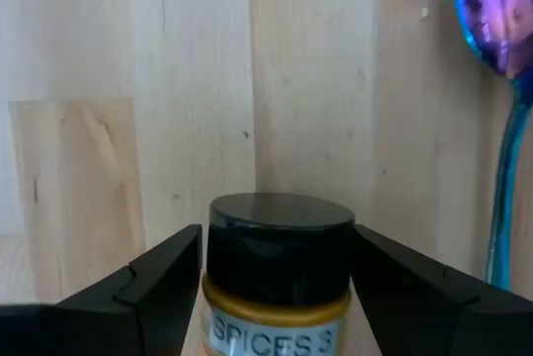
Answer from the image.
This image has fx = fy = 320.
distance camera the spice jar at pixel (276, 272)
Options: 8.1 cm | 12.4 cm | 28.9 cm | 18.9 cm

8.1 cm

